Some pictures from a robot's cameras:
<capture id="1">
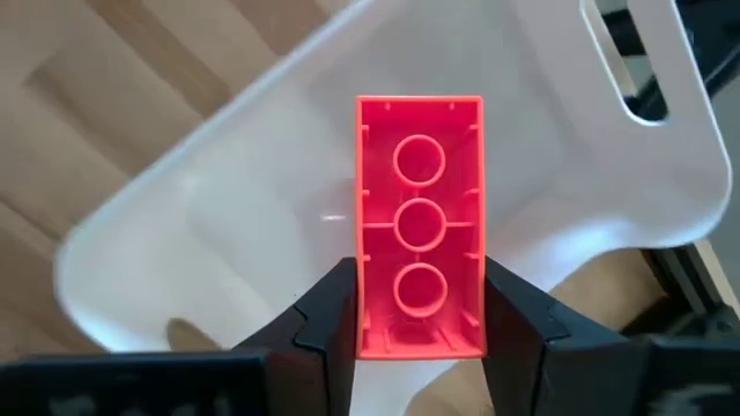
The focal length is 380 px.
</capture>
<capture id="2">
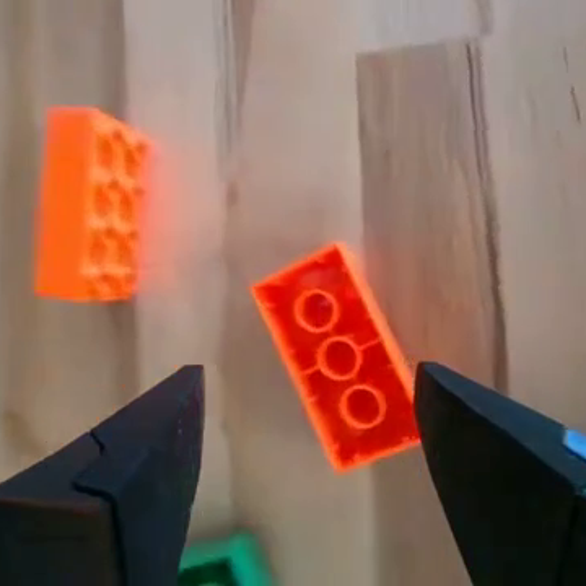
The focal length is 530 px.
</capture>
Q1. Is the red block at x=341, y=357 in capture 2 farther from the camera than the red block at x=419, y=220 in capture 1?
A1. Yes.

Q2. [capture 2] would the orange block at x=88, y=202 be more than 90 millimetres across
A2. No.

